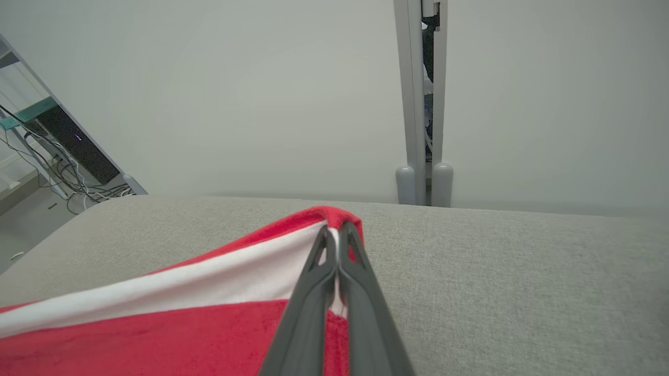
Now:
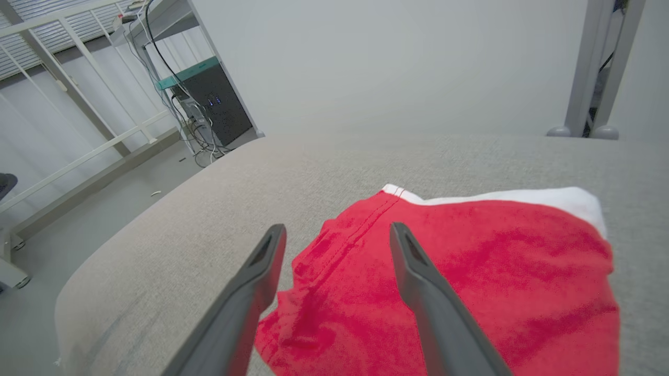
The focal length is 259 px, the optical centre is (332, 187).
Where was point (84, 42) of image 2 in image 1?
out of view
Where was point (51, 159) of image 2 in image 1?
out of view
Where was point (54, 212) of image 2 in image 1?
out of view
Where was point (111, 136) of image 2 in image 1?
out of view
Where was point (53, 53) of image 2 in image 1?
out of view
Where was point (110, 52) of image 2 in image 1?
out of view
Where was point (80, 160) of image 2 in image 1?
out of view
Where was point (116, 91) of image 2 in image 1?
out of view
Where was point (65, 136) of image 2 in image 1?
out of view
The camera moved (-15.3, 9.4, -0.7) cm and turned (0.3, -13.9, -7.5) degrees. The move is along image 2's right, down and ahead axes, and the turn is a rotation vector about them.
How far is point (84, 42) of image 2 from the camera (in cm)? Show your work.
In image 1: out of view, so can't triangulate
Estimated depth ~ 131.9 cm
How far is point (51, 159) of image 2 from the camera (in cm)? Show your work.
In image 1: out of view, so can't triangulate
Estimated depth ~ 141.0 cm
